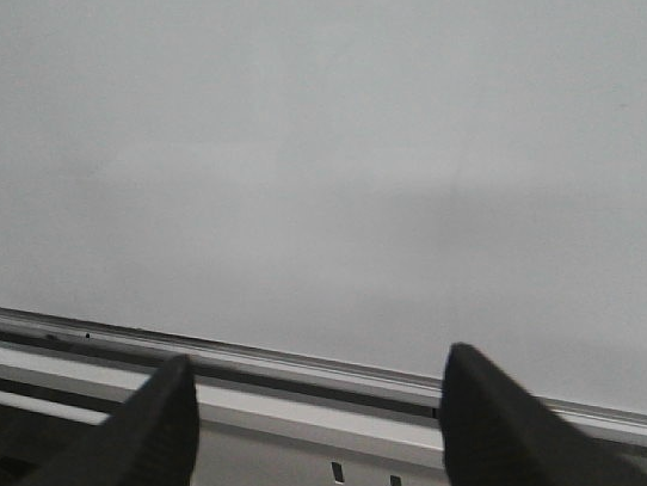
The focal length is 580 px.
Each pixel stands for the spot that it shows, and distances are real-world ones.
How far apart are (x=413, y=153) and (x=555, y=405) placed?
0.494 feet

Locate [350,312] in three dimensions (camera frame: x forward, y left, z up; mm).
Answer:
(293, -13, -35)

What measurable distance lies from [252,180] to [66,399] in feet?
0.958

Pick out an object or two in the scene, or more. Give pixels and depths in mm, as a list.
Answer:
- bare whiteboard [316, 140]: 239 mm

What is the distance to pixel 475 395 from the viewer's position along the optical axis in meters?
0.096

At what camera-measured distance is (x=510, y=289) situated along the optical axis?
0.835 ft

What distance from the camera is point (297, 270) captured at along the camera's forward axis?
11.25 inches

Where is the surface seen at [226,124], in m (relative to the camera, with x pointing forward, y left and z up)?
(0.248, 0.041, 0.050)

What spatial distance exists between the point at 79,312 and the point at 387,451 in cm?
20.7

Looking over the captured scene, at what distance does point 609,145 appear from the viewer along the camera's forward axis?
0.672 feet

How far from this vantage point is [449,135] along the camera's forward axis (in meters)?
0.221

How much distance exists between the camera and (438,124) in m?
0.219

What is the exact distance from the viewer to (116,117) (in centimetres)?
26.3

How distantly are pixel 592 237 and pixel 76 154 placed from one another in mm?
234

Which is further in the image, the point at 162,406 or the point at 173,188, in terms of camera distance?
the point at 173,188

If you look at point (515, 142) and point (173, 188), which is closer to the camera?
point (515, 142)

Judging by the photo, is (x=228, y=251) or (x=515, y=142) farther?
(x=228, y=251)

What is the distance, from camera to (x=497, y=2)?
18.9 centimetres
